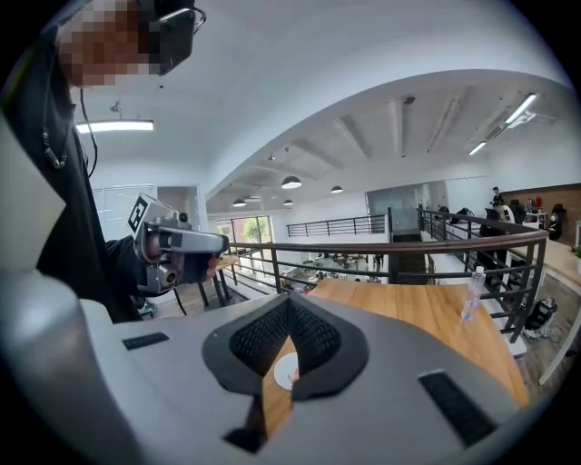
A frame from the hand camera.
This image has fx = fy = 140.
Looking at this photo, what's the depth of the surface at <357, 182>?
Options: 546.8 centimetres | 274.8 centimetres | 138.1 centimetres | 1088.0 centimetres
546.8 centimetres
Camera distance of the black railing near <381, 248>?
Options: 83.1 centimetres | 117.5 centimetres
83.1 centimetres
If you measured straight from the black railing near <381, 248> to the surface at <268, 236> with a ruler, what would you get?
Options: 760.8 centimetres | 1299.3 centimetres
760.8 centimetres
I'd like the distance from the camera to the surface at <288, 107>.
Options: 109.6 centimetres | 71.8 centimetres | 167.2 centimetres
109.6 centimetres
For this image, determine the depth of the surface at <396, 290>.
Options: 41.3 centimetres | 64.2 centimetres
64.2 centimetres
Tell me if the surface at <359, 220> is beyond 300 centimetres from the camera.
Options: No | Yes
Yes
